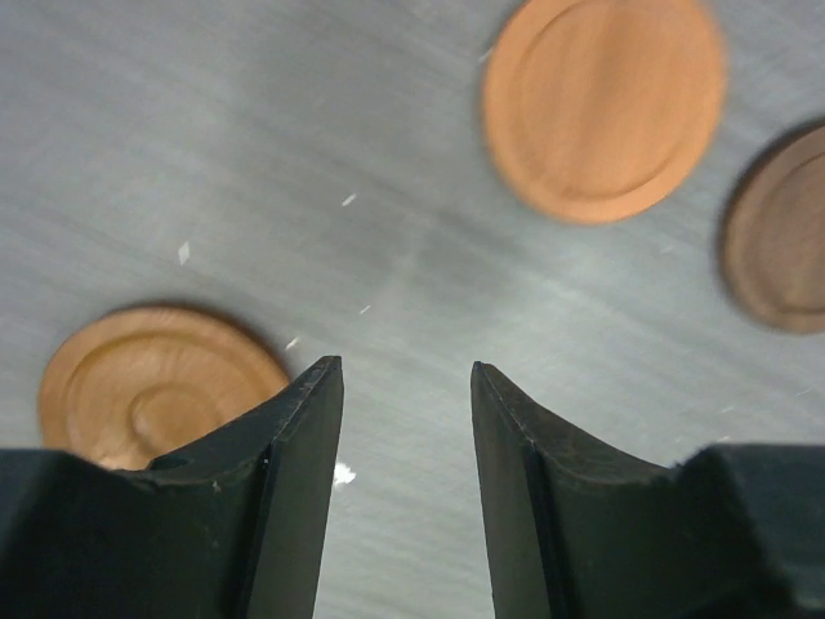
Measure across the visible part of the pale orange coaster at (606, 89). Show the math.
Real span: about 8.9 cm
Edge pixels: (484, 111), (719, 111)
Span in the image = 719 - 484 = 235 px
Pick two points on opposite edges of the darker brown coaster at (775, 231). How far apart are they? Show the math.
Real span: about 7.2 cm
Edge pixels: (773, 155), (773, 325)
Span in the image = 325 - 155 = 170 px
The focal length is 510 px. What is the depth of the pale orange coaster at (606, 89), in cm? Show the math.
Distance = focal length * real span / span in the image = 510 * 8.9 / 235 = 19.3 cm
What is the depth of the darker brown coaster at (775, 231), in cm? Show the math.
Distance = focal length * real span / span in the image = 510 * 7.2 / 170 = 21.6 cm
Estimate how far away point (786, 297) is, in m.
0.214
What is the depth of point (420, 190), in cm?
19.9
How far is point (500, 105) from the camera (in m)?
0.183
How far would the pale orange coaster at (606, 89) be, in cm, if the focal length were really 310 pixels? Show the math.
Distance = focal length * real span / span in the image = 310 * 8.9 / 235 = 11.7 cm
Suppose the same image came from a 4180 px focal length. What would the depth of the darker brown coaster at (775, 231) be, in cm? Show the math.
Distance = focal length * real span / span in the image = 4180 * 7.2 / 170 = 177.0 cm
